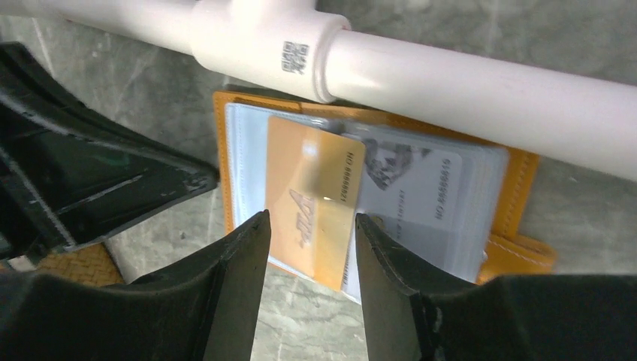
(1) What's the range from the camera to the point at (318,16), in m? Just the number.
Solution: 0.120
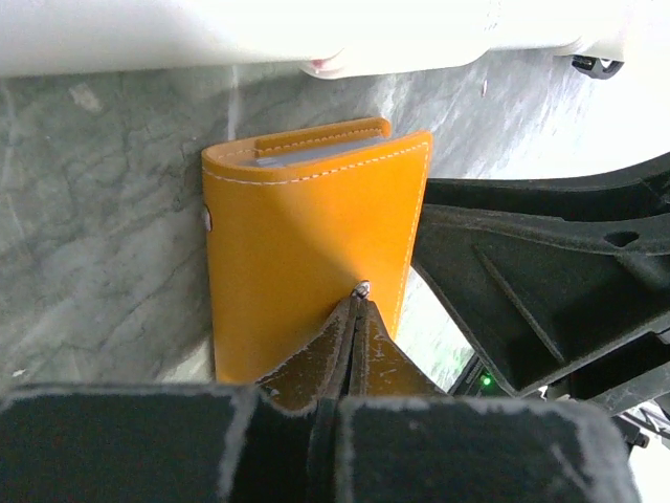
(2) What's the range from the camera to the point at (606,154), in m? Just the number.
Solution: 0.502
